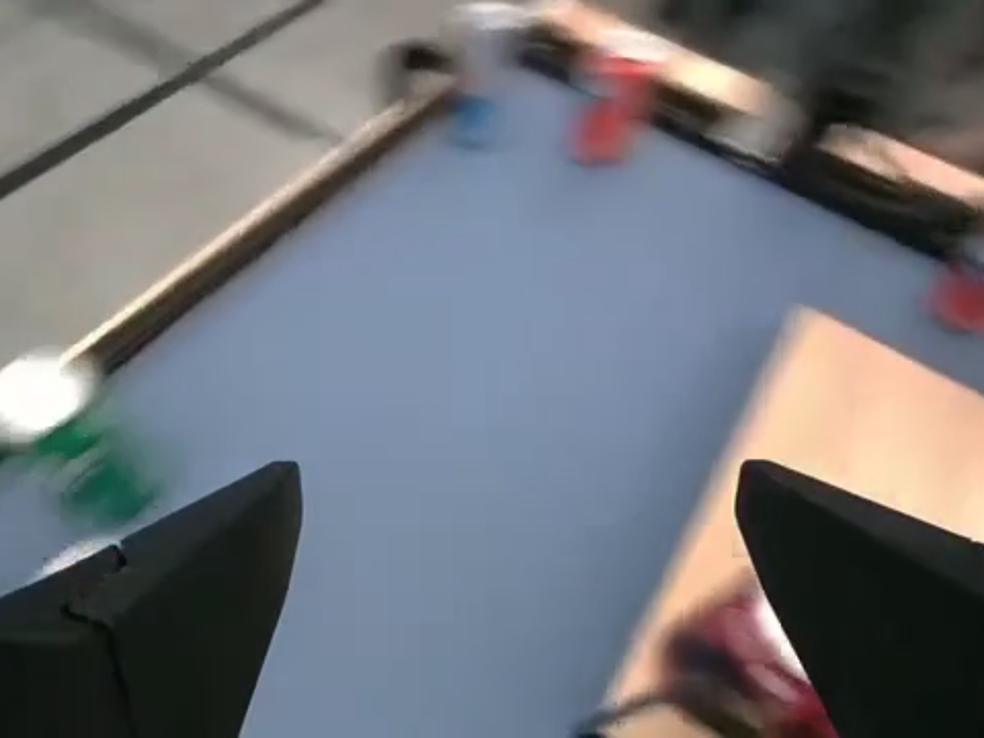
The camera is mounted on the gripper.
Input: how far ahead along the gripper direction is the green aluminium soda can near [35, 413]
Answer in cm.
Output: approx. 22.9 centimeters
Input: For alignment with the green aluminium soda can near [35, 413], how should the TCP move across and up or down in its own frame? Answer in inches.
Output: left by 9.4 inches; down by 3.3 inches
